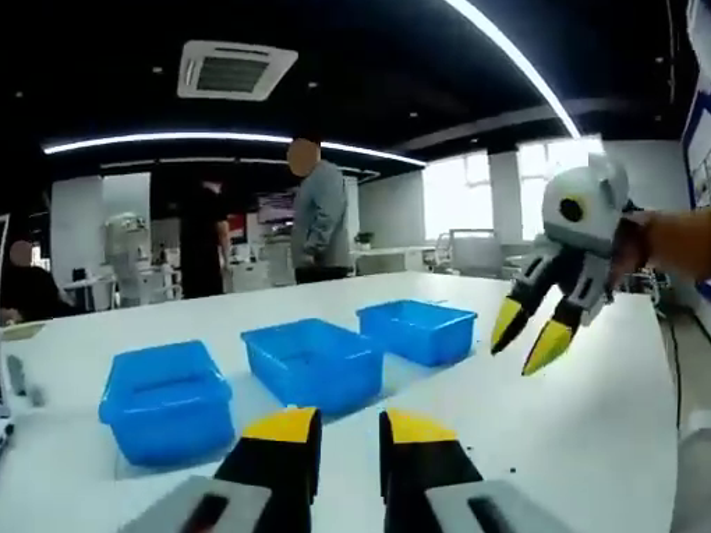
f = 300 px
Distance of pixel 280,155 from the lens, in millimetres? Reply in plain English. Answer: The distance from the camera to pixel 280,155 is 4814 millimetres.
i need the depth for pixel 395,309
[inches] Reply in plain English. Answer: Along the camera's viewing axis, pixel 395,309 is 21.1 inches out.
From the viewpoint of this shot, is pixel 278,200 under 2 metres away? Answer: no
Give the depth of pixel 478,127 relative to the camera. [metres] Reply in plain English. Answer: Looking through the camera, pixel 478,127 is about 3.692 metres away.
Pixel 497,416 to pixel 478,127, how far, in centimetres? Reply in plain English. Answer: The real-world distance between pixel 497,416 and pixel 478,127 is approximately 441.9 centimetres.
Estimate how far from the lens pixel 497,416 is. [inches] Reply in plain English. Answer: Seen from the camera, pixel 497,416 lies at a depth of 9.3 inches.
